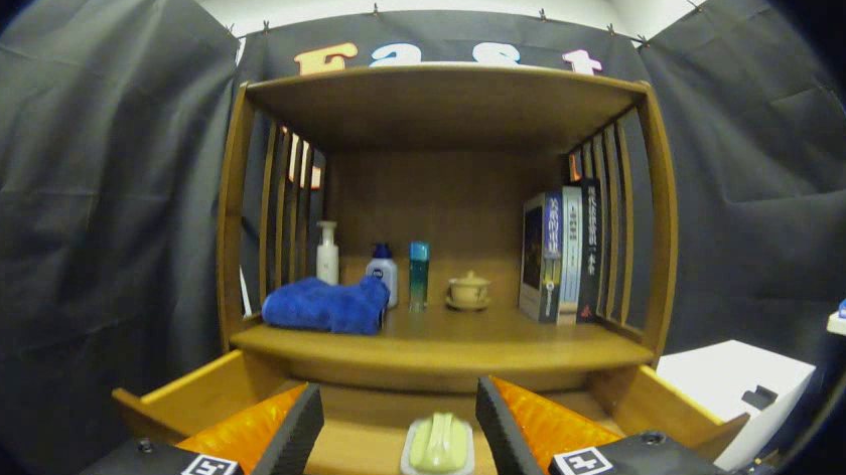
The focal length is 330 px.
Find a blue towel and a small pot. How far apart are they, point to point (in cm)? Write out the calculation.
Blue towel: at (308, 304), depth ≈ 44.1 cm
Small pot: at (469, 289), depth ≈ 62.2 cm
Gap in the image plane ≈ 26.2 cm
Depth gap = 62.2 - 44.1 = 18.1 cm
Straight-line distance = √(gap in the image plane² + depth gap²) = √(26.2² + 18.1²) = 31.8 cm
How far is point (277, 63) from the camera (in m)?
1.304
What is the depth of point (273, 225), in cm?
52.9
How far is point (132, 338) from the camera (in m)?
0.692
